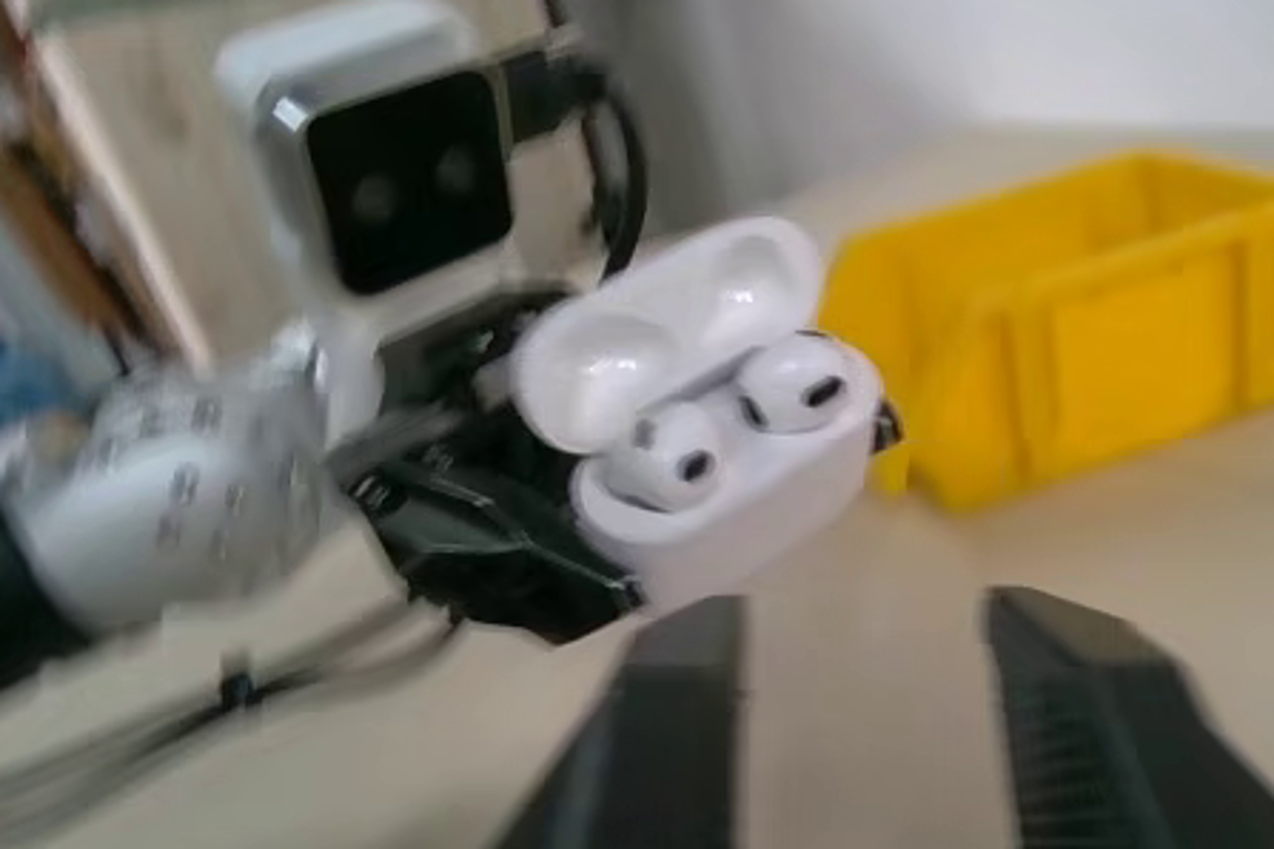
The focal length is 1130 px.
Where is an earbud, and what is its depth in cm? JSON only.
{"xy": [796, 377], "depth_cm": 18.0}
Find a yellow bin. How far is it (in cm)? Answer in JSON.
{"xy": [1087, 317], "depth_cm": 37.3}
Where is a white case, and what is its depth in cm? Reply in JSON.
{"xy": [662, 334], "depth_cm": 17.4}
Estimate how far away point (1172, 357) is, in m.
0.397
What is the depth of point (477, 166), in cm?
22.7
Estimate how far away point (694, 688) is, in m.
0.077
